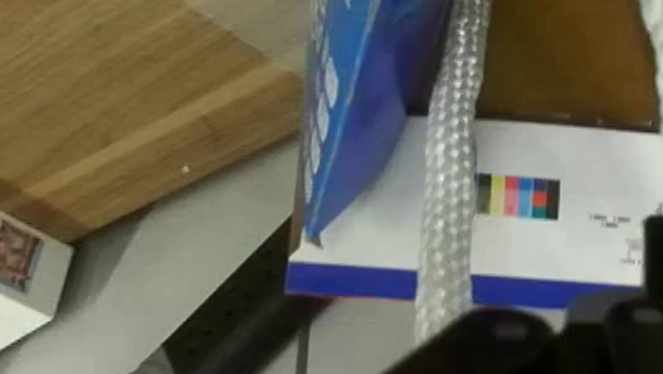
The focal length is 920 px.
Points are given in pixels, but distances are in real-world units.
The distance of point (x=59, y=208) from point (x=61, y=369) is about 107 mm.
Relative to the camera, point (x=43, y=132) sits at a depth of 619 mm.
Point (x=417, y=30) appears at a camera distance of 263 mm.
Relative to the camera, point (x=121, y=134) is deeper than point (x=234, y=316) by 86 mm.
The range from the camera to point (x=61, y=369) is 660 mm.
